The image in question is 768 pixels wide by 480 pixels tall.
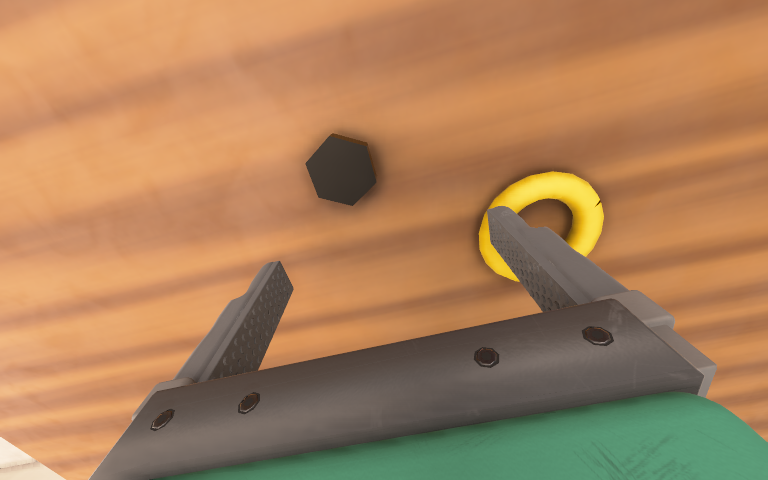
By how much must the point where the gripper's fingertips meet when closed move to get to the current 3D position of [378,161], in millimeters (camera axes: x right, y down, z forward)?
(-3, -52, 15)

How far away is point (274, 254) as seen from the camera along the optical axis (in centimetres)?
19.5

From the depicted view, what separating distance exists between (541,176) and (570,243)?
0.173ft

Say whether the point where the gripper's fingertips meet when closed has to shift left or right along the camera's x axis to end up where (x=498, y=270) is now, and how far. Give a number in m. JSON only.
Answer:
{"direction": "right", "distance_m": 0.075}

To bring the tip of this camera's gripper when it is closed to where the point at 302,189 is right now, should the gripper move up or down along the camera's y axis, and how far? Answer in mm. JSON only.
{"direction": "up", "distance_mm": 37}

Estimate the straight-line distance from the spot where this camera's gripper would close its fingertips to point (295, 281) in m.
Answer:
0.09

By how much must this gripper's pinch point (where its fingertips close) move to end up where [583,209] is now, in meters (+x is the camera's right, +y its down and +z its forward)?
(0.117, -0.024, 0.015)

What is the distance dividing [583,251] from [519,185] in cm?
6.3

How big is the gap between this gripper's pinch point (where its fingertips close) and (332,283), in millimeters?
70

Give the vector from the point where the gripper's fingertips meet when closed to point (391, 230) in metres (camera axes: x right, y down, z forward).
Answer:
(0.005, -0.012, 0.035)

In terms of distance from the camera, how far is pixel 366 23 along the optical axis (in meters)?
0.14

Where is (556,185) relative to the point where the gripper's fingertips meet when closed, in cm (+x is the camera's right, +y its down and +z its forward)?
(9.7, -3.7, 0.7)

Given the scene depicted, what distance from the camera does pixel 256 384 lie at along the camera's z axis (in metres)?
0.07

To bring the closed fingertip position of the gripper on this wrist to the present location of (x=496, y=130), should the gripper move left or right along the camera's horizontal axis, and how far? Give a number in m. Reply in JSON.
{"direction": "right", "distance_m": 0.063}

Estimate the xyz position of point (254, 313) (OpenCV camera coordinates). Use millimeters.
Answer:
(-54, 31, 120)

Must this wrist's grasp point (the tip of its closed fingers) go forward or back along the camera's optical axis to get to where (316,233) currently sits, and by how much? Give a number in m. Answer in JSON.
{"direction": "forward", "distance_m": 0.035}

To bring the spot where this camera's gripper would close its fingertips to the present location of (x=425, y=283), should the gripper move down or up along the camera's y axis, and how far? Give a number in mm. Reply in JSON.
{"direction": "down", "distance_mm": 26}

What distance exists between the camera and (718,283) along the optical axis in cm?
21.1

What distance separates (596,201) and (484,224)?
6.3cm

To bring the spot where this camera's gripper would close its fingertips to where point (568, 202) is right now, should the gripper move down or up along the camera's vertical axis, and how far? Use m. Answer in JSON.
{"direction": "up", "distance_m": 0.028}
